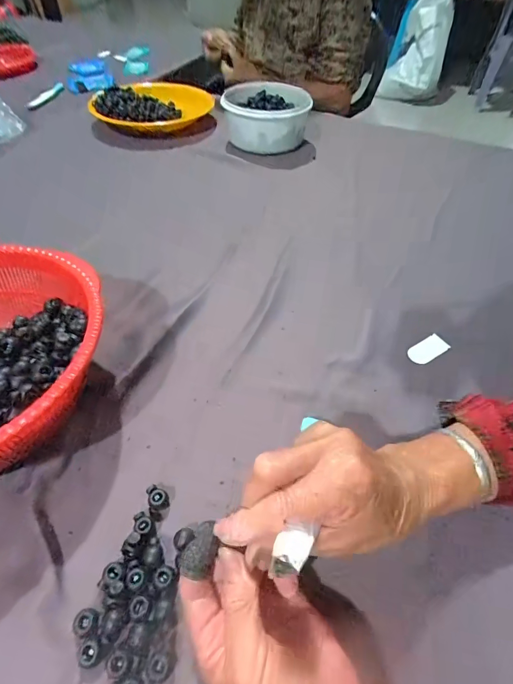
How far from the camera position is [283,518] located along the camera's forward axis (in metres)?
0.20

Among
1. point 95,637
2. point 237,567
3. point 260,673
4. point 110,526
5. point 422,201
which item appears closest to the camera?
point 260,673

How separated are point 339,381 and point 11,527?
30.0 centimetres

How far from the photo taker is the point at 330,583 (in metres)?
0.27

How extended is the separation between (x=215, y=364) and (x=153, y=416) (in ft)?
0.25

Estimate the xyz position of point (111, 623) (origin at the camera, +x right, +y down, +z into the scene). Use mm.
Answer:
(-90, 176, 239)

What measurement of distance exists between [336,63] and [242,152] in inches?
13.49

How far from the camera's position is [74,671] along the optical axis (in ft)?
0.78

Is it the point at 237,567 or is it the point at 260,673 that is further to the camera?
the point at 237,567

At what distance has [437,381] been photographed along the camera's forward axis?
15.25 inches

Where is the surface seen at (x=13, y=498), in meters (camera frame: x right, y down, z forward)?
(-0.185, 0.119, 0.291)

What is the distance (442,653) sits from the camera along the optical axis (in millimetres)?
244

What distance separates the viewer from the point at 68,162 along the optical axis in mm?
999

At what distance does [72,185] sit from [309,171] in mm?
694

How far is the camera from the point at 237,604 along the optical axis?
0.20m

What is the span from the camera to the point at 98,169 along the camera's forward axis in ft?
3.31

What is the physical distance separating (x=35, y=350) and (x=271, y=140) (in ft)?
1.85

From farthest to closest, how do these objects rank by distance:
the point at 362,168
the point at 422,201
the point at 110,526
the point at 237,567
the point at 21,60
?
1. the point at 21,60
2. the point at 422,201
3. the point at 362,168
4. the point at 110,526
5. the point at 237,567

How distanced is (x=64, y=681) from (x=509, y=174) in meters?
1.09

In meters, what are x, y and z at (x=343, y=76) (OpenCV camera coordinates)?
(0.197, -0.603, 0.868)

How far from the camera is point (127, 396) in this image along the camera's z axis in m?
0.36

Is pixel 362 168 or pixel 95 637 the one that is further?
pixel 362 168

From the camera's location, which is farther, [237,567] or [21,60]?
[21,60]
